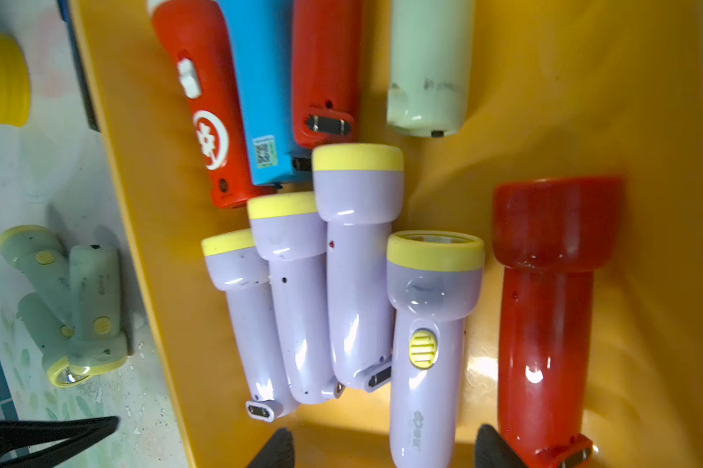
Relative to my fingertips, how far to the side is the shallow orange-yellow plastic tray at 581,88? Approximately 9.0 centimetres to the right.
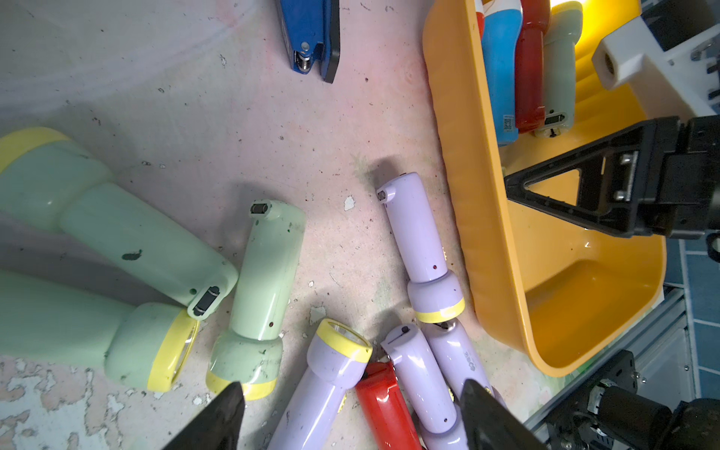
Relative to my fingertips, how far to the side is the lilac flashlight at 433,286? Approximately 6.8 centimetres to the right.
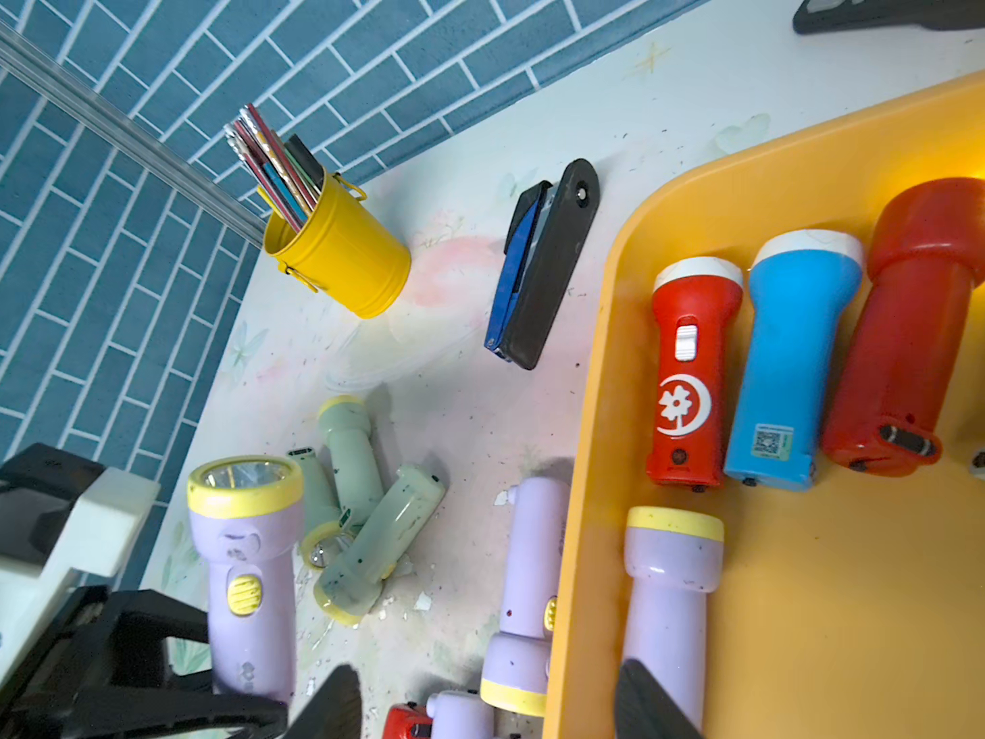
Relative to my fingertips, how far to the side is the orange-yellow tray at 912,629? Approximately 18.1 centimetres to the right.
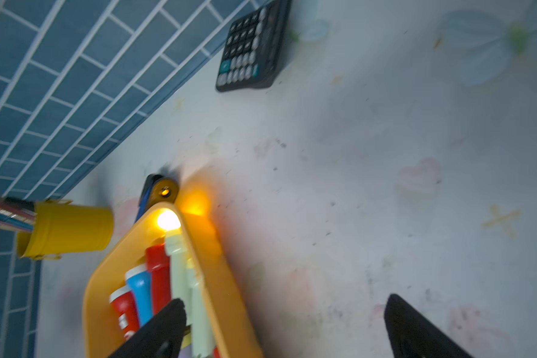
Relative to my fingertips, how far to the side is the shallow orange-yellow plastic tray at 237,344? Approximately 4.5 centimetres to the left.
